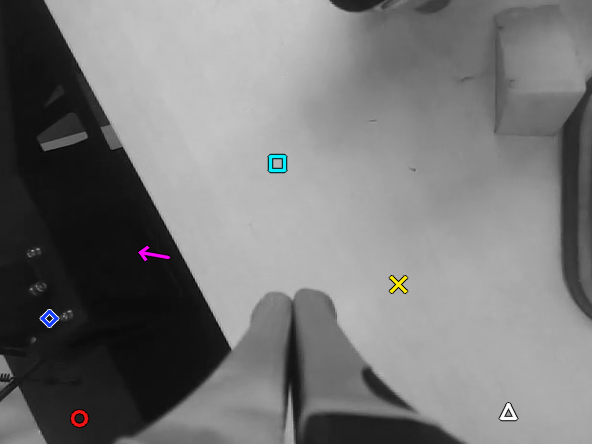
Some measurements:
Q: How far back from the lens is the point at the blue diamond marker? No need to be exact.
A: 31 cm
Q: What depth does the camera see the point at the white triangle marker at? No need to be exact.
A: 29 cm
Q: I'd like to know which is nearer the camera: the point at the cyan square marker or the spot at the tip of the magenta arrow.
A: The point at the cyan square marker
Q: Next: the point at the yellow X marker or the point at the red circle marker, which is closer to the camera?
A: The point at the yellow X marker
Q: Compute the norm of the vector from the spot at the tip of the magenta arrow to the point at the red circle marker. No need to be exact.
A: 15 cm
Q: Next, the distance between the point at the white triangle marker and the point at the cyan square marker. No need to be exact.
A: 20 cm
